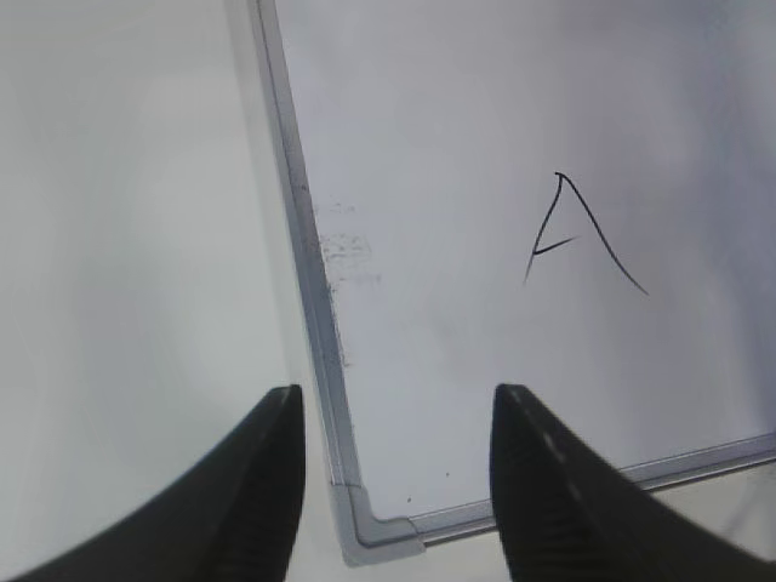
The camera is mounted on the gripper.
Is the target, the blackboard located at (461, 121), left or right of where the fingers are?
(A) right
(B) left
(A) right
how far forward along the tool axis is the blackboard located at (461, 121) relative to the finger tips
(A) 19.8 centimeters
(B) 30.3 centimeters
(B) 30.3 centimeters
